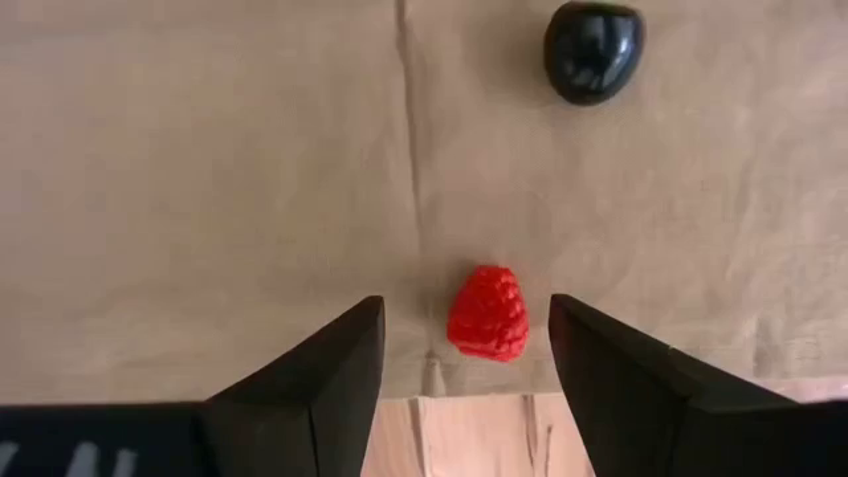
Q: Work out how much the end effector should move sideways and vertically to point at the dark cherry at (596, 31).
A: Slide 2.9 cm to the right and 6.7 cm up.
Q: how much to move the arm left or right and up or down so it lines up with the red raspberry at (486, 325)
A: Approximately 0.5 cm to the right and 0.9 cm down.
Q: The dark cherry at (596, 31): how far in front of the fingers, along the direction the hand points?
A: 1.8 cm.
